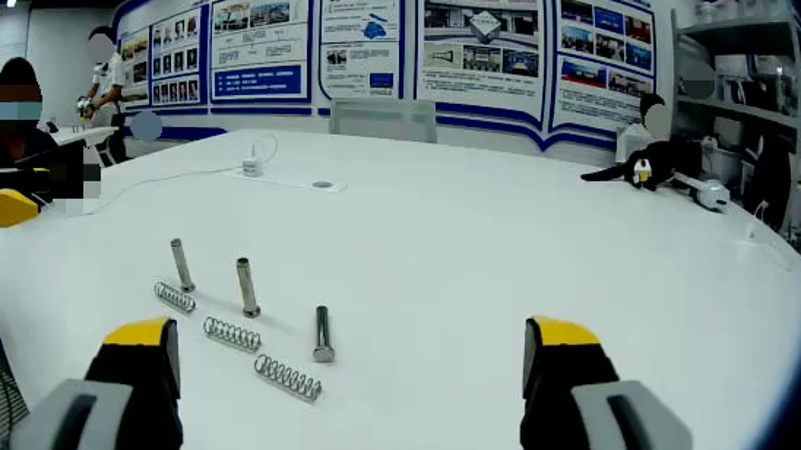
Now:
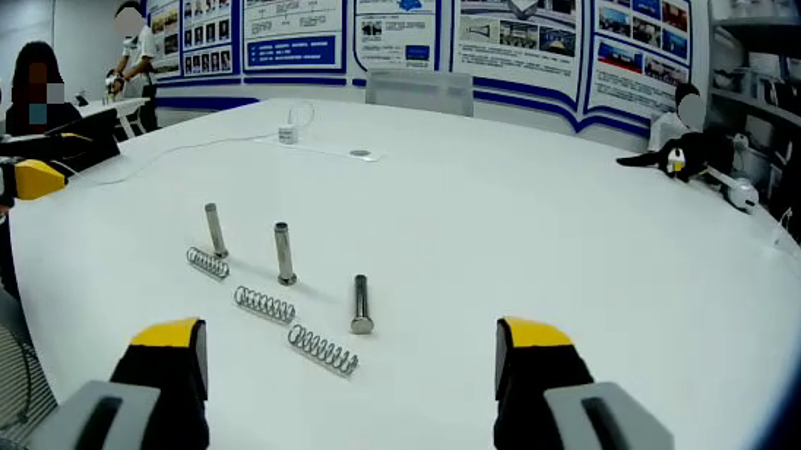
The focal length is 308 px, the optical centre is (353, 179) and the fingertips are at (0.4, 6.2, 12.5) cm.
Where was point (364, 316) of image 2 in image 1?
[326, 345]
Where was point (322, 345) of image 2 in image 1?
[287, 373]
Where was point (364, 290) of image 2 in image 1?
[325, 320]
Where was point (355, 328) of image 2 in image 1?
[318, 356]
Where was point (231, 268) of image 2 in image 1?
[198, 301]
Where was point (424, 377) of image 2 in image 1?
[388, 401]
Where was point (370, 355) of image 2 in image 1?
[334, 382]
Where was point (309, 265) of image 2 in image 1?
[271, 298]
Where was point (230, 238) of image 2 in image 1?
[196, 272]
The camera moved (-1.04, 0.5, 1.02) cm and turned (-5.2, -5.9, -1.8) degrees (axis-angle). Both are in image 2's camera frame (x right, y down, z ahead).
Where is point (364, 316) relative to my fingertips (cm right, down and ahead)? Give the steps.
In image 1: (326, 345)
Lens distortion: too large to triangulate
Estimated depth ≈ 21.1 cm
Right of the camera ≈ 0.8 cm
Down from the camera ≈ 10.1 cm
Offset = (right, down, depth) − fingertips = (0.8, 10.1, 21.1) − (0.4, 6.2, 12.5) = (0.4, 3.9, 8.6) cm
Would the fingertips close on that exact spot? no
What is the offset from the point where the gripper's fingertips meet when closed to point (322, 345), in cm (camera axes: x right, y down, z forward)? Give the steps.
In image 1: (287, 373)
Lens distortion: too large to triangulate
Estimated depth ≈ 19.6 cm
Right of the camera ≈ -2.2 cm
Down from the camera ≈ 11.8 cm
Offset = (right, down, depth) − fingertips = (-2.2, 11.8, 19.6) − (0.4, 6.2, 12.5) = (-2.6, 5.6, 7.1) cm
Would the fingertips close on that exact spot? no
